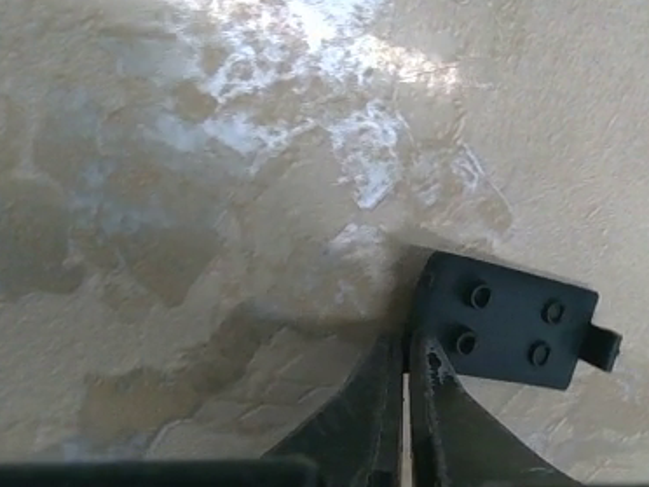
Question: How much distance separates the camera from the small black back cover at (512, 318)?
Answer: 15.6 cm.

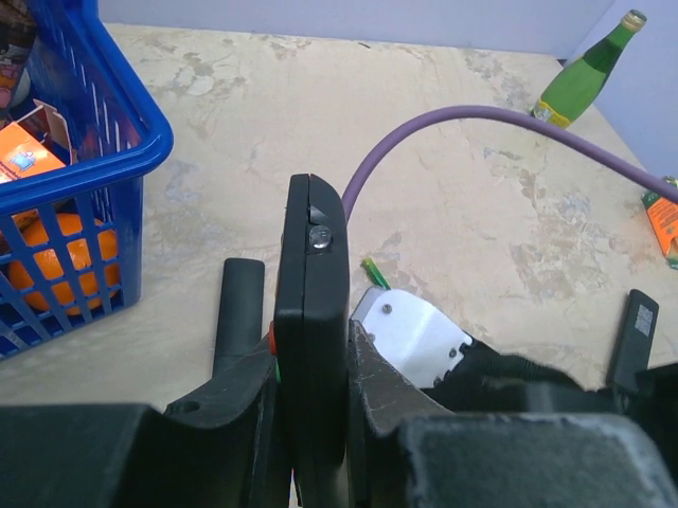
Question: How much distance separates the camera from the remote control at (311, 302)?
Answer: 7.2 cm.

